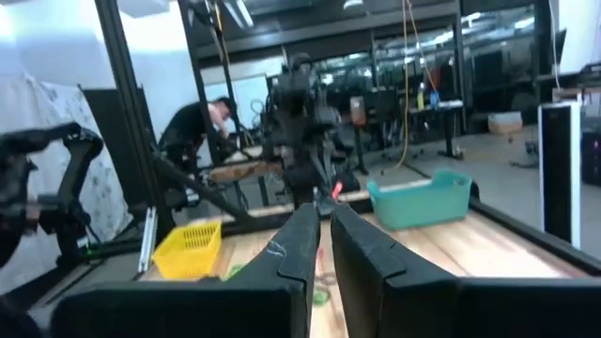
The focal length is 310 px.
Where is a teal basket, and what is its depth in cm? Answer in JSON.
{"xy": [433, 203], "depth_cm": 62.2}
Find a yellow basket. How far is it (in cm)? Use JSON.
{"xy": [184, 256], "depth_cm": 57.9}
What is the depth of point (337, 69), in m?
3.503
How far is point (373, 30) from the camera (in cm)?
346.5
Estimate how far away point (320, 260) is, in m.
0.553
